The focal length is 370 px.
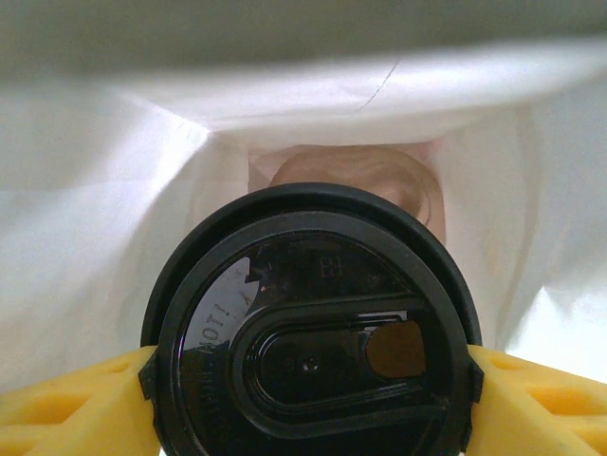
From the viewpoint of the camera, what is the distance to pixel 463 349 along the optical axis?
0.267 feet

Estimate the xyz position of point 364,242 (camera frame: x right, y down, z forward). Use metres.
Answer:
(0.014, 0.004, 0.087)

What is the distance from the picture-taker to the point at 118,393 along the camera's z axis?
0.226 ft

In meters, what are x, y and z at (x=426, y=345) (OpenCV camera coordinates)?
(0.027, 0.026, 0.083)

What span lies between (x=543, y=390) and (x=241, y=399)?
0.06 meters

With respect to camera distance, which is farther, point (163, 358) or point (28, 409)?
point (163, 358)

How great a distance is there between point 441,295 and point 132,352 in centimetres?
7.2

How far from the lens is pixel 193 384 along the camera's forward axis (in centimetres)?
8.2

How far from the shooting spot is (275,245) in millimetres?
87

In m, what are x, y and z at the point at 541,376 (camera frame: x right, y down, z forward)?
(0.046, 0.029, 0.072)

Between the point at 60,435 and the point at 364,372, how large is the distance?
58 millimetres

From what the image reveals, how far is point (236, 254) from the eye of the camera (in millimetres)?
87

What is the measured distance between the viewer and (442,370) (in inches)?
3.20

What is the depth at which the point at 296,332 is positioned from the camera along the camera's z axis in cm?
8.5

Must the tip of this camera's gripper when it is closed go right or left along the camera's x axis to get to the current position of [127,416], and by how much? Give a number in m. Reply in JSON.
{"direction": "left", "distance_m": 0.035}

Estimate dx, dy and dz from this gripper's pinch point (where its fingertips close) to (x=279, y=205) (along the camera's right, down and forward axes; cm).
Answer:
(-0.8, -4.0, 0.1)

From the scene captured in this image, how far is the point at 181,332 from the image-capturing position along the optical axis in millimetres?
84

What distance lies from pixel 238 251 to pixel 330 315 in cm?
2.6

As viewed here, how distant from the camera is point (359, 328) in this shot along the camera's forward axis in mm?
85

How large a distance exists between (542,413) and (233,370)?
59mm

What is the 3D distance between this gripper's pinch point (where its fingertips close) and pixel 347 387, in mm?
13

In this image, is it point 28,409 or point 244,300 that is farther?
point 244,300

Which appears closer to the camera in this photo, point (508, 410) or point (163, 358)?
point (508, 410)
